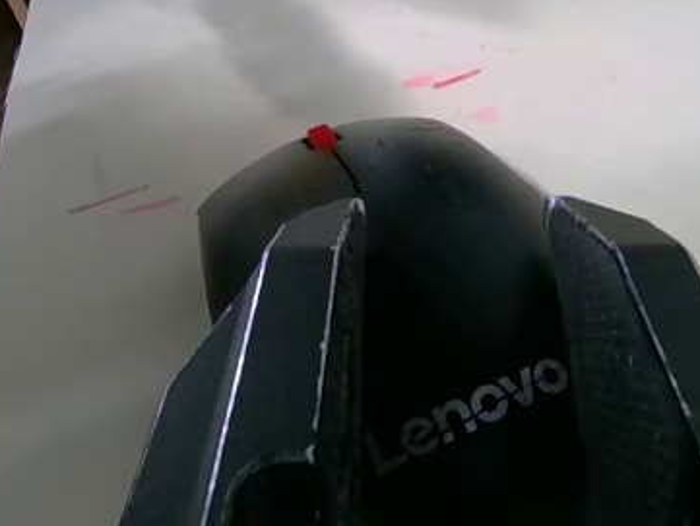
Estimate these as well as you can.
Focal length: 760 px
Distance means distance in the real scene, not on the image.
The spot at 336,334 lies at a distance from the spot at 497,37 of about 15.0 centimeters.
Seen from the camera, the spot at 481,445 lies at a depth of 8.8 centimeters.
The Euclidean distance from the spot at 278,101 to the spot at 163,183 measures 3.9 centimeters.
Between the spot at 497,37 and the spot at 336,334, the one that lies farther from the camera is the spot at 497,37.
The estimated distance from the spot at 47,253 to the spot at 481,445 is 12.1 centimeters.
